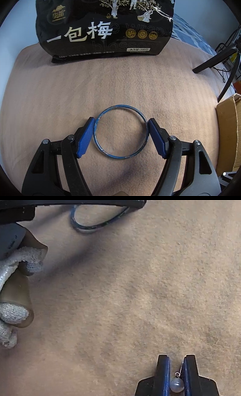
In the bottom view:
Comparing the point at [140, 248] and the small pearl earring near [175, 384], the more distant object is the point at [140, 248].
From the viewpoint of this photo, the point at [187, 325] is 12.8 cm away.
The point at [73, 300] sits 17.0 cm from the camera.
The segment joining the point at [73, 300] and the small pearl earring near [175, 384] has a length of 10.1 cm.
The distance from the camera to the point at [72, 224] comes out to 20.3 cm.
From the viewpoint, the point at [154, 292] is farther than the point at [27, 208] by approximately 5.3 cm.
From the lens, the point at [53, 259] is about 19.6 cm away.
